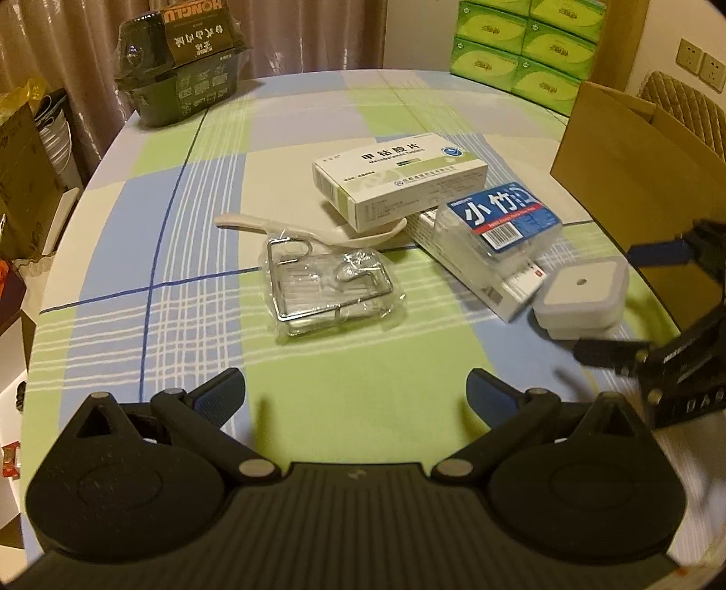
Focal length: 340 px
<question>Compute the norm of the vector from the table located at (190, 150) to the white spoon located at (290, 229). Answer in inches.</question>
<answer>8.0 inches</answer>
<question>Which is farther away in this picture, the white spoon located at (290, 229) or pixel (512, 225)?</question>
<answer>the white spoon located at (290, 229)</answer>
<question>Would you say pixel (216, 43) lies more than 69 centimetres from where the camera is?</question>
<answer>no</answer>
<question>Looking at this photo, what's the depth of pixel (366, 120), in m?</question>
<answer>0.388 metres</answer>
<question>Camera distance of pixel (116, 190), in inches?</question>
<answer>11.7 inches</answer>
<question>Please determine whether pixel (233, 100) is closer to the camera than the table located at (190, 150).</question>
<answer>no</answer>
